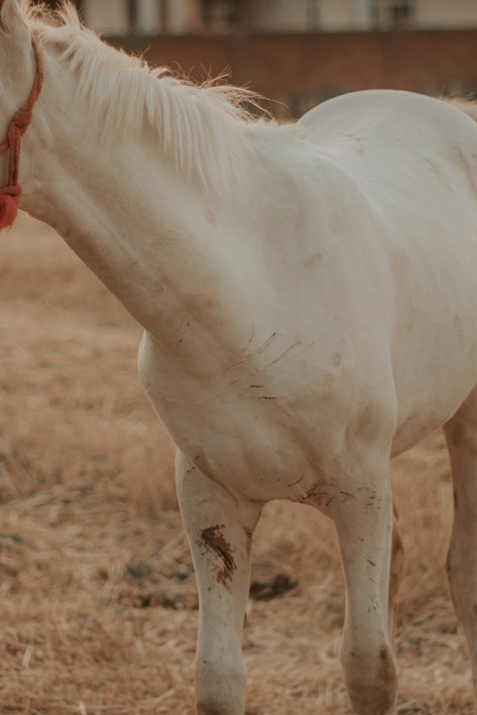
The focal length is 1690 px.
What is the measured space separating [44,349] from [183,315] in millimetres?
7248

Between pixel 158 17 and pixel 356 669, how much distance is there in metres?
35.6

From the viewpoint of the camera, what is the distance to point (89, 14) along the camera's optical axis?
121 feet

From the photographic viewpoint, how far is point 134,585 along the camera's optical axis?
20.5ft

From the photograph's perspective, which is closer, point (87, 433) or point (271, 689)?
point (271, 689)

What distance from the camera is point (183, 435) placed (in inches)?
143

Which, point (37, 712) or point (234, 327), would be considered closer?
point (234, 327)

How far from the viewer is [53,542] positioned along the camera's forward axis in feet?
22.3

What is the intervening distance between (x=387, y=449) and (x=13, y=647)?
7.25 feet

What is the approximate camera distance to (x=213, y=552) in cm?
378

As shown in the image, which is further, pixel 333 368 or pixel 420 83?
pixel 420 83

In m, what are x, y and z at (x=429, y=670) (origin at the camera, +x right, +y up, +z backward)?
(0.61, -1.01, -5.50)

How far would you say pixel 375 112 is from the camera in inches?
195

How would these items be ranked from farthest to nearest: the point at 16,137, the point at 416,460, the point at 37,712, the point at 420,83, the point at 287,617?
1. the point at 420,83
2. the point at 416,460
3. the point at 287,617
4. the point at 37,712
5. the point at 16,137

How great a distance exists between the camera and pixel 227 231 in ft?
11.7

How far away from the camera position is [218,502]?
3773mm

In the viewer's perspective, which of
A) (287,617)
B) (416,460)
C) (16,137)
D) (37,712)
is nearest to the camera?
(16,137)

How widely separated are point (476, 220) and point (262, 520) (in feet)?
7.99

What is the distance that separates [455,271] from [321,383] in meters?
0.88

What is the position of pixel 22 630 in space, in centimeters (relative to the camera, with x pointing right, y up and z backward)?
(-73, -92, -571)

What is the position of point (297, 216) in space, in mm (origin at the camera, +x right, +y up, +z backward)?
(131, 311, -3729)

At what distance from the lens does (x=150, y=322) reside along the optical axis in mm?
3494

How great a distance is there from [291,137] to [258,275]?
2.06 feet
